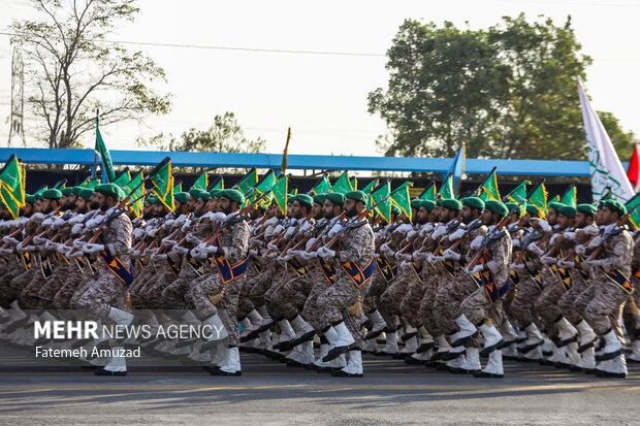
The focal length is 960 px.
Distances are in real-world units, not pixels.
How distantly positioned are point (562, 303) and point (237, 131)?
2921cm

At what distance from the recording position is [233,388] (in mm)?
9664

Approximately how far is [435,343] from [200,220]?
3390mm

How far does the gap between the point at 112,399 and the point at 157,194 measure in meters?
4.26

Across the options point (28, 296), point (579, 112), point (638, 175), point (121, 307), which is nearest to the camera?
point (121, 307)

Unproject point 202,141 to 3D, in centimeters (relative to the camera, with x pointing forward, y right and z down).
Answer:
(3825, -469, -285)

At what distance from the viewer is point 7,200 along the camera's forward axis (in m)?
13.9

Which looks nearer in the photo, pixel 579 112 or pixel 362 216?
pixel 362 216

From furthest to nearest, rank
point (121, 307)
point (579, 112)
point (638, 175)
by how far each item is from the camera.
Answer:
point (579, 112)
point (638, 175)
point (121, 307)

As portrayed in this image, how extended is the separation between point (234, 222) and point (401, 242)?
3.82 metres

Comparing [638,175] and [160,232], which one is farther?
[638,175]

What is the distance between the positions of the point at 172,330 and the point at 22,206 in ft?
10.4

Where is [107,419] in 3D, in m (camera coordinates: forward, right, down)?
(7.70, -1.71, 1.66)

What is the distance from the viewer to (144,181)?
12.6m

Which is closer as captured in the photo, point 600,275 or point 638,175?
point 600,275

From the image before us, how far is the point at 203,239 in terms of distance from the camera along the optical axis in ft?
37.7

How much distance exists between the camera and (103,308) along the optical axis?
10.3 meters

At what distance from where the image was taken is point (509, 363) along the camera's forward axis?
13.4m

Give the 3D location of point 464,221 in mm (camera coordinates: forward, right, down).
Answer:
(12383, 1864, 107)

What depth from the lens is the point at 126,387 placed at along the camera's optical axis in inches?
370

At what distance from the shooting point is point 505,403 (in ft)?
30.7

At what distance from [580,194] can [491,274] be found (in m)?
17.9

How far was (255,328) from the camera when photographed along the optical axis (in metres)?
13.6
